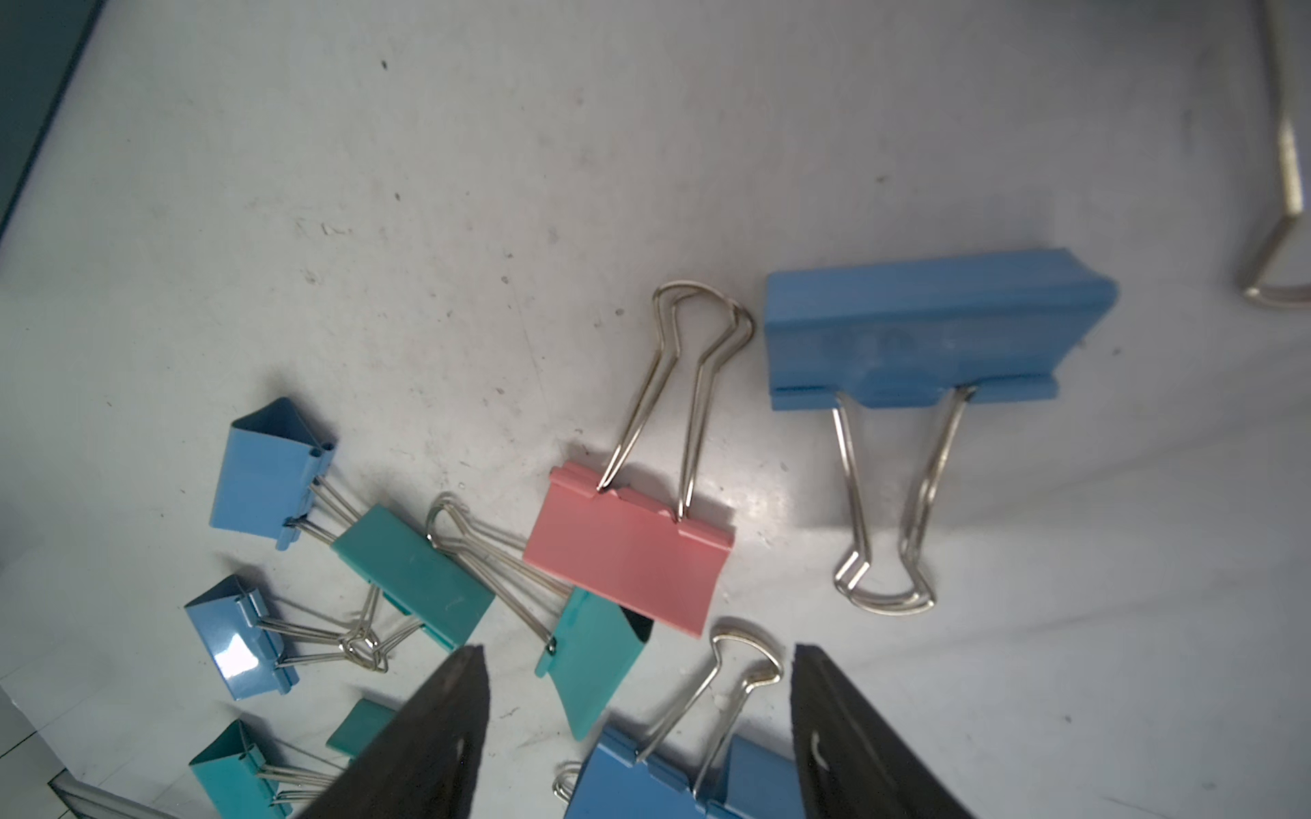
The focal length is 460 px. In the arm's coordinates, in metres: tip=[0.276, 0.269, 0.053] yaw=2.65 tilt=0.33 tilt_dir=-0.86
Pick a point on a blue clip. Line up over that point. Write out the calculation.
Blue clip: pixel (275, 456)
Spot straight below the gripper: (669, 591)
Offset right in the image ~ -0.132 m
Offset up in the image ~ 0.017 m
Image right, in the arm's axes = (cos(yaw), sin(yaw)) = (cos(2.65), sin(2.65)) = (-0.882, 0.472)
Image up, in the arm's axes = (-sin(yaw), cos(yaw)) = (-0.472, -0.882)
Move = offset right * image right + offset up * image up = -0.132 * (-0.882, 0.472) + 0.017 * (-0.472, -0.882) = (0.108, -0.077) m
Target = tip + move = (0.276, 0.269) + (0.108, -0.077) = (0.384, 0.192) m
Distance to move = sqrt(0.108**2 + (-0.077)**2) = 0.133 m
Lined up before moving (within 0.02 m)? 0.133 >= 0.02, so no
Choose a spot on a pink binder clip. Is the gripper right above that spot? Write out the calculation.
Pink binder clip: pixel (625, 547)
Spot straight below the gripper: (669, 591)
Offset right in the image ~ -0.013 m
Offset up in the image ~ 0.008 m
Image right, in the arm's axes = (cos(yaw), sin(yaw)) = (cos(2.65), sin(2.65)) = (-0.882, 0.472)
Image up, in the arm's axes = (-sin(yaw), cos(yaw)) = (-0.472, -0.882)
Move = offset right * image right + offset up * image up = -0.013 * (-0.882, 0.472) + 0.008 * (-0.472, -0.882) = (0.008, -0.013) m
Target = tip + move = (0.276, 0.269) + (0.008, -0.013) = (0.284, 0.256) m
Distance to move = sqrt(0.008**2 + (-0.013)**2) = 0.015 m
Lined up (within 0.02 m)? 0.015 < 0.02, so yes
